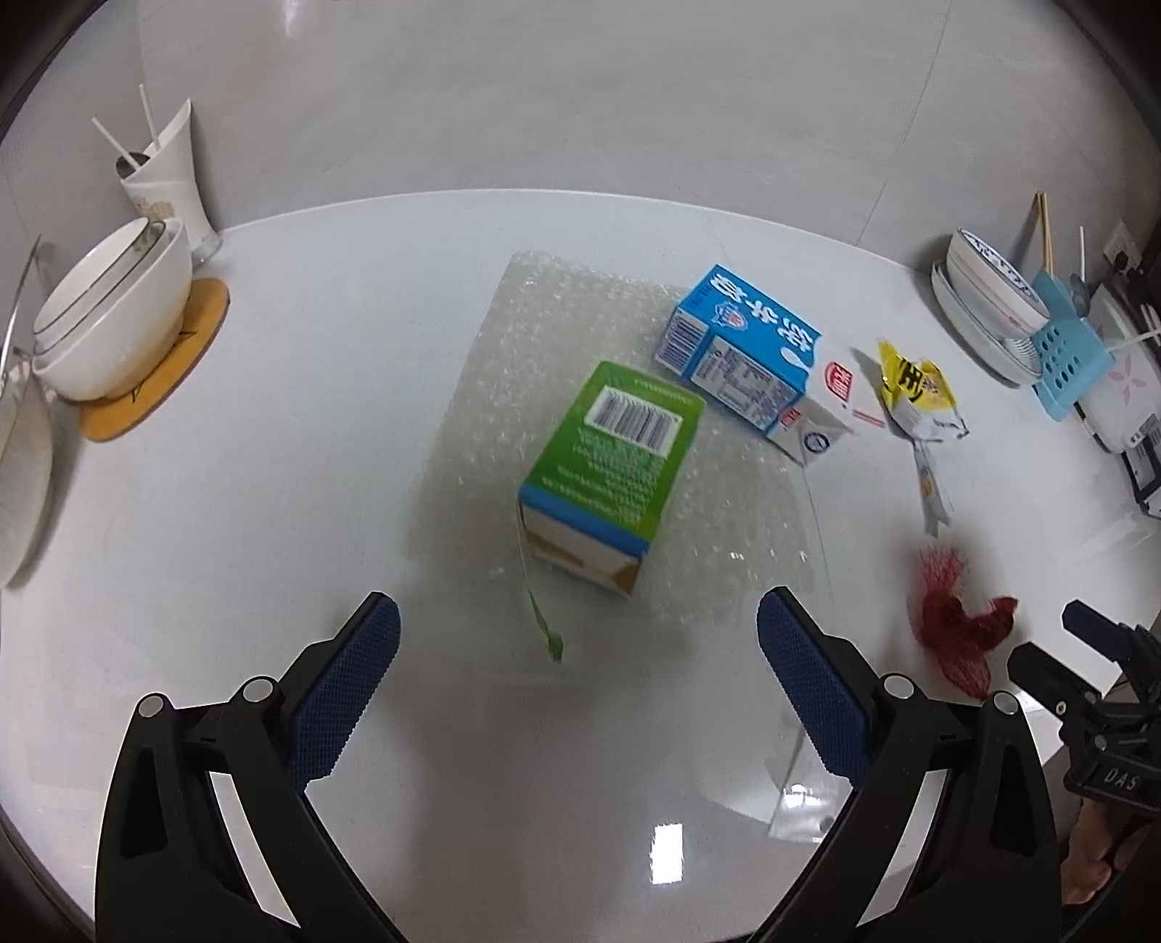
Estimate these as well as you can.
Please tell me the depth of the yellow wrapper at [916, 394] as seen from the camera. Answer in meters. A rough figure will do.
Roughly 0.26 m.
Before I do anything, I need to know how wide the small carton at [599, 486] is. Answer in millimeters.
45 mm, roughly.
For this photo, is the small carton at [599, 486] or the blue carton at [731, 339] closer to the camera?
the small carton
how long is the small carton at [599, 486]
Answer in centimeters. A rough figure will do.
About 8 cm.
